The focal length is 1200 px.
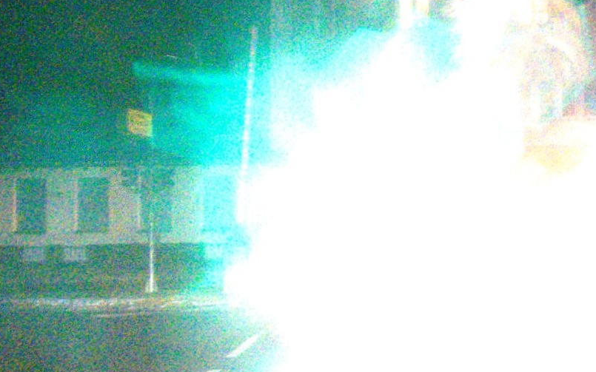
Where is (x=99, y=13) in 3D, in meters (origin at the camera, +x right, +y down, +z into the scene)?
(-9.98, -8.37, 63.22)

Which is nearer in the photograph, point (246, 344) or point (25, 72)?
point (246, 344)

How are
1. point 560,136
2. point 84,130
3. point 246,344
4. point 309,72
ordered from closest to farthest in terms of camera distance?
point 246,344 < point 560,136 < point 309,72 < point 84,130

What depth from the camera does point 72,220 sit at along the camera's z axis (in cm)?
4351

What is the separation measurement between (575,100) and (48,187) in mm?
18801

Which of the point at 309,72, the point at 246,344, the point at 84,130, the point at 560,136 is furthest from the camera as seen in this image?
the point at 84,130

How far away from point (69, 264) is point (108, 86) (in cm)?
2137

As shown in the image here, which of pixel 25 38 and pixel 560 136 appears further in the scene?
pixel 25 38

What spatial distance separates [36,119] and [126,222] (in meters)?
19.1

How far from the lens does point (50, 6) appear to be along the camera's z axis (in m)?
59.9

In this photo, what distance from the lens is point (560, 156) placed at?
4030 centimetres

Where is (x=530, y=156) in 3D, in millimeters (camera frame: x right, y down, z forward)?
(7965, -986, 40580)

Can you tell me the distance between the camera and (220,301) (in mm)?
28378

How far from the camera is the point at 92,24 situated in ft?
208

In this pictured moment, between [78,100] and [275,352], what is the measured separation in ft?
156

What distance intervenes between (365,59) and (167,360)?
28.9 metres

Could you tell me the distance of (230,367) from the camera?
13149 millimetres

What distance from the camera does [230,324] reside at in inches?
659

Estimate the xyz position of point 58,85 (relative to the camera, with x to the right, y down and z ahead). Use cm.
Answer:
(-1182, -479, 6226)

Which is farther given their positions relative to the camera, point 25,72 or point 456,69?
point 25,72

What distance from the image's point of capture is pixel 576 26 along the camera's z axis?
133 feet

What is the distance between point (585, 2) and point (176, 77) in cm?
3054

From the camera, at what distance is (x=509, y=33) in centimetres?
4099
